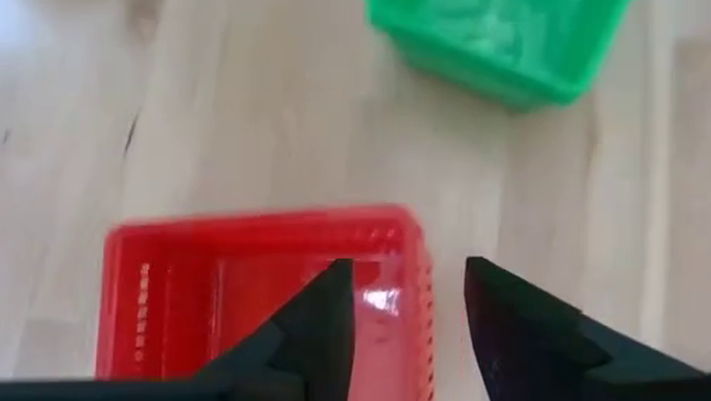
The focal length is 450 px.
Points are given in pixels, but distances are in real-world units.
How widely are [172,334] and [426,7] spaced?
0.780ft

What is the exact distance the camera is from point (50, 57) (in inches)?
12.49

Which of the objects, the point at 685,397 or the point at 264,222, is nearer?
the point at 685,397

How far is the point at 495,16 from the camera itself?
10.77 inches

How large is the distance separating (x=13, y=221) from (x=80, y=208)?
0.048 metres

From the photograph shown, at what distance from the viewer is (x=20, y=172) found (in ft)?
1.005

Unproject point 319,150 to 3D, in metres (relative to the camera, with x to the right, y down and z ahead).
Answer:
(-0.022, -0.030, 0.279)

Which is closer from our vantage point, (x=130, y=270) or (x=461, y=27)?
(x=130, y=270)

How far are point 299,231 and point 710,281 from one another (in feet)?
0.721

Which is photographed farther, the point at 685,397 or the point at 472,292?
the point at 472,292

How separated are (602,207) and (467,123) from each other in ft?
0.294

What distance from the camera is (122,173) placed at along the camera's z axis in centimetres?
29.5

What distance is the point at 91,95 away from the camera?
12.12 inches

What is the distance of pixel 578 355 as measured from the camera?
61 mm

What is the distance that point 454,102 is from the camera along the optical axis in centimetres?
27.2

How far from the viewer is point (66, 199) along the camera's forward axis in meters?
0.298

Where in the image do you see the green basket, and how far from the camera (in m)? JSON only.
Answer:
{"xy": [504, 20], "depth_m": 0.272}

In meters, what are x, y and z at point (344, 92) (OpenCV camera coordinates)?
(-0.007, -0.066, 0.283)
